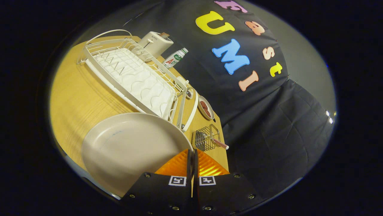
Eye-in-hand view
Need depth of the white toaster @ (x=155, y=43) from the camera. about 28.0 cm
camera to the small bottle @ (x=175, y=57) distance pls about 38.6 cm
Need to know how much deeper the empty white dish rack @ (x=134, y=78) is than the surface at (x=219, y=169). about 16.5 cm
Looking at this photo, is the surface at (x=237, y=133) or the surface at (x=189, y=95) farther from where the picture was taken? the surface at (x=237, y=133)
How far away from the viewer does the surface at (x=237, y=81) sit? about 90.5 cm
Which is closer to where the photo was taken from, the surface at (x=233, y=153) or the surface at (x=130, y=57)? the surface at (x=130, y=57)
